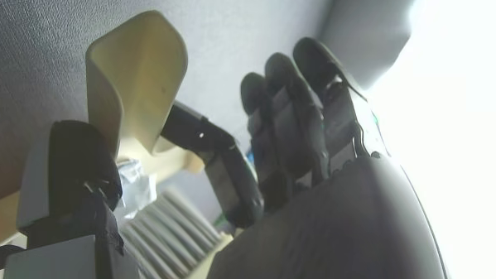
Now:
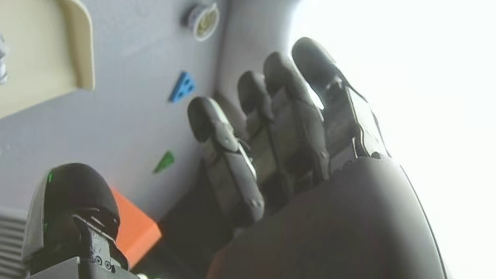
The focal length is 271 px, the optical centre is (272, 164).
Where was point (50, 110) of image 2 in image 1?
[160, 195]
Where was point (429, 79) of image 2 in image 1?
[493, 161]
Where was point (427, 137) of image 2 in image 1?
[489, 210]
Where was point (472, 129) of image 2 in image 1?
out of view
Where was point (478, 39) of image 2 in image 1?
out of view
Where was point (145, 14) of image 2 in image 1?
[239, 110]
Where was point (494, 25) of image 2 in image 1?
out of view
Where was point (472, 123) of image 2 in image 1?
out of view
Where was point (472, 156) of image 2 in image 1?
out of view
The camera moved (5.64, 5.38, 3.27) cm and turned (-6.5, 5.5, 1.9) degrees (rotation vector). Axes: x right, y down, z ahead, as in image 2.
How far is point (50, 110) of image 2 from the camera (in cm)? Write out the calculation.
Same point in image 1: (160, 195)
Lens distortion: small
Without the rotation = (160, 195) rotated by (6.5, -5.5, -1.9) degrees = (130, 169)
Disparity in x = 130 - 50 = 80 px
Pixels from centre = 130 - 272 = -142 px
Depth = (focal length · move right - pixels from centre · move ahead) / disparity = (271 · 5.64 - (-142) · 3.27) / 80 = (1528.44 - (-464.34)) / 80 = 1992.78 / 80 = 24.9 cm
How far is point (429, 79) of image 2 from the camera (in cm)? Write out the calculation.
Same point in image 1: (493, 161)
Lens distortion: small
Without the rotation = (493, 161) rotated by (6.5, -5.5, -1.9) degrees = (454, 125)
Disparity in y = 125 - 79 = 46 px
Pixels from centre = 125 - 164 = -39 px
Depth = (focal length · move down - pixels from centre · move ahead) / disparity = (271 · 5.38 - (-39) · 3.27) / 46 = (1457.98 - (-127.53)) / 46 = 1585.51 / 46 = 34.5 cm
